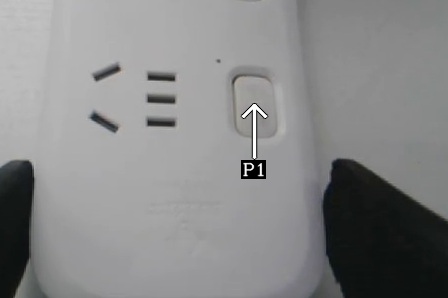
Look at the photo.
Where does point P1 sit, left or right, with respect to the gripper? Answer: right
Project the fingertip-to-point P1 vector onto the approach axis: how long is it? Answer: 1.1 cm
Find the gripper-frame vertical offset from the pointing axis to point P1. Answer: up by 2.4 cm
